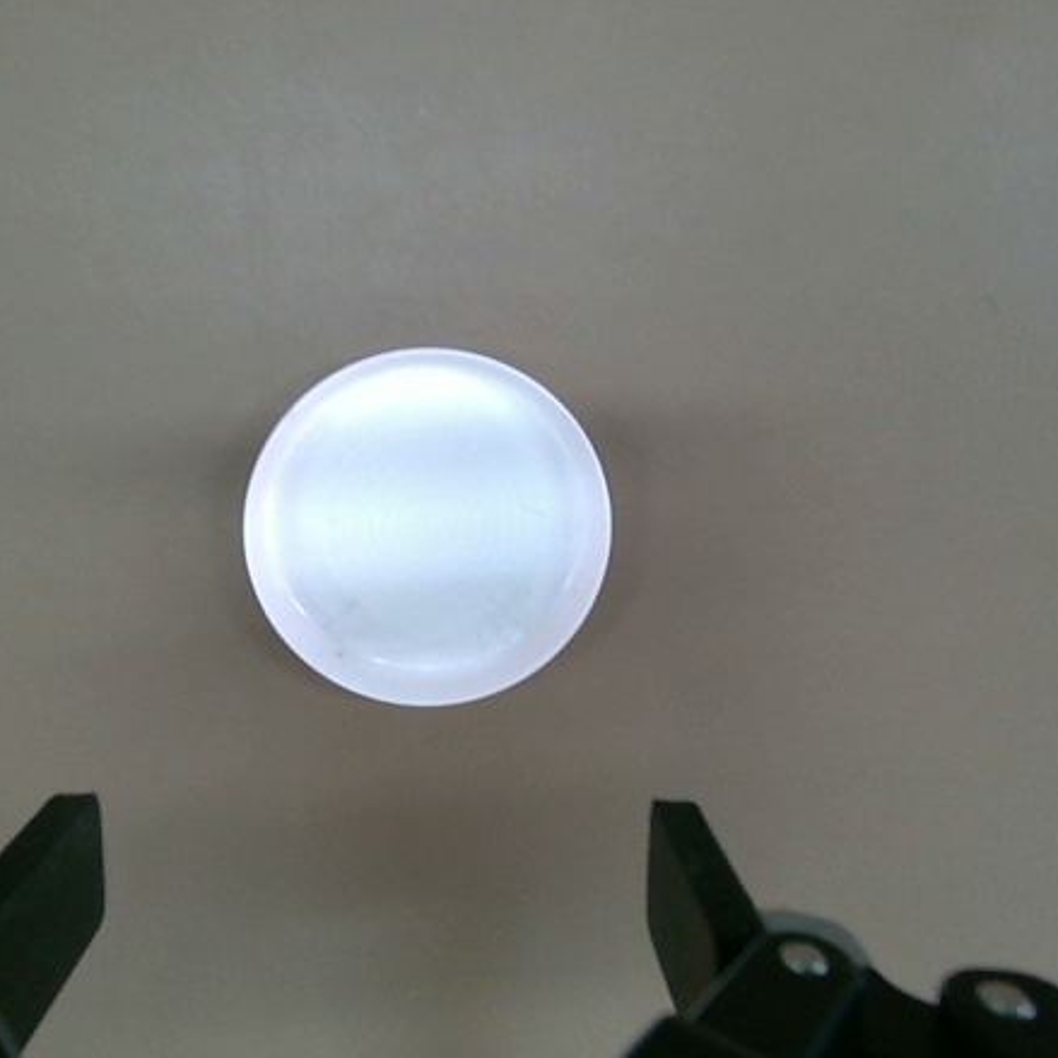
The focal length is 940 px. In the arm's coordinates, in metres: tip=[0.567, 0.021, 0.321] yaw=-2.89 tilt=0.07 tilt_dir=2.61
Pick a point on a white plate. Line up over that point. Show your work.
White plate: pixel (427, 524)
Where the gripper would land: (387, 498)
Offset right in the picture: about 0.020 m
Offset up in the picture: about -0.013 m
Picture right, in the arm's axes = (cos(yaw), sin(yaw)) = (cos(-2.89), sin(-2.89)) = (-0.969, -0.249)
Picture up, in the arm's axes = (-sin(yaw), cos(yaw)) = (0.249, -0.969)
Move = offset right * picture right + offset up * picture up = 0.020 * (-0.969, -0.249) + (-0.013) * (0.249, -0.969) = (-0.023, 0.008) m
Goal = tip + move = (0.567, 0.021) + (-0.023, 0.008) = (0.544, 0.029) m
Distance to move = sqrt((-0.023)^2 + 0.008^2) = 0.024 m
Lined up before moving (within 0.02 m)? 0.024 >= 0.02, so no
